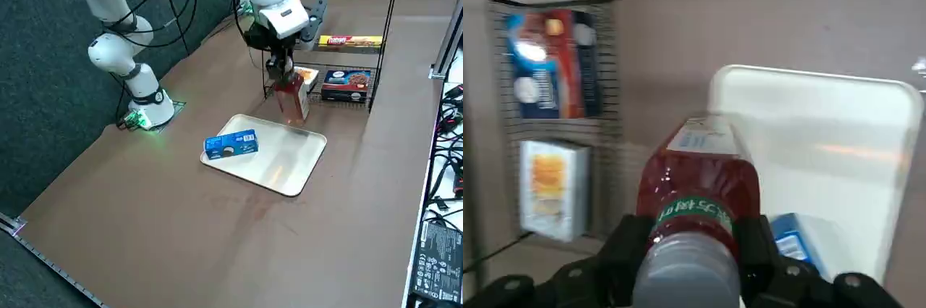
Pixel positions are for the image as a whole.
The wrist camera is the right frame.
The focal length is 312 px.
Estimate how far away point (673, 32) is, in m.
0.453
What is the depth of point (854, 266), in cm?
43.4
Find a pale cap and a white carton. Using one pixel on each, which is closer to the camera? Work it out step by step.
Pale cap: pixel (687, 281), depth ~ 9.6 cm
White carton: pixel (554, 189), depth ~ 49.6 cm
Comparison: 9.6 < 49.6
Answer: pale cap
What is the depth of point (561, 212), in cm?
49.9
